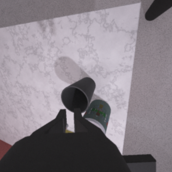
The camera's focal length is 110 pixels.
I need the distance between the fingertips and the cup at x=77, y=96. Measure in millimetres. Format: JSON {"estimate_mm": 189}
Which way is the can at x=98, y=114 from the fingertips, left or right, and how far? Measure in millimetres. Format: JSON Positive means left. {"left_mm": -71}
fingertips to the can at x=98, y=114, forward component along the gripper's axis only? Measure in millimetres. Format: JSON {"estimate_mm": 135}
